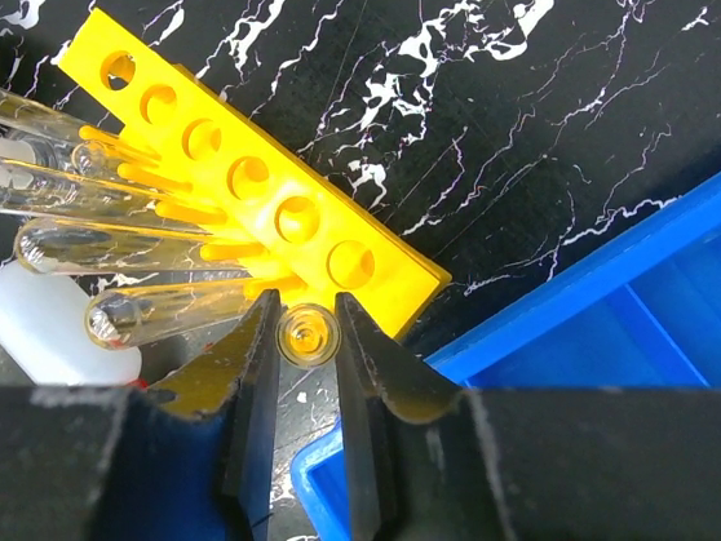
Tell me the width of the single test tube near [308, 337] in the real world. Give it in metres.
0.015 metres.
Estimate depth: the single test tube near [308, 337].
[1] 0.202 metres
[2] 0.128 metres
[2] 0.128 metres
